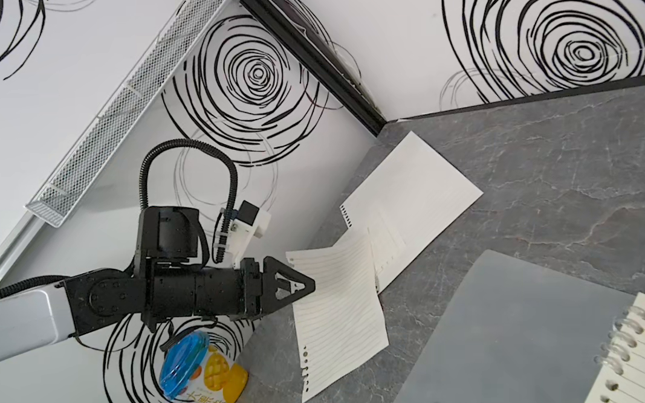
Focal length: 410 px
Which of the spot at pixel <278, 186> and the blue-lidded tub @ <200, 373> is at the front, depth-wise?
The blue-lidded tub @ <200, 373>
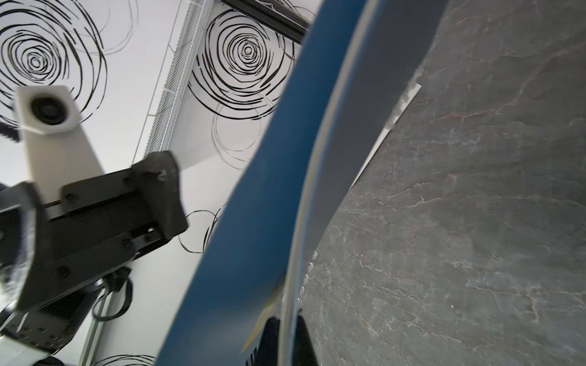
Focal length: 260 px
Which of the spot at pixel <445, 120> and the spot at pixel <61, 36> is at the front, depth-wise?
The spot at pixel <445, 120>
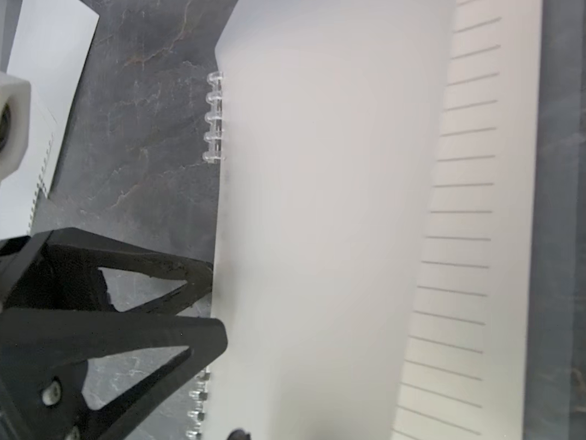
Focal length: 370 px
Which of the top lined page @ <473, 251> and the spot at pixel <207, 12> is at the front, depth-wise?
The top lined page @ <473, 251>
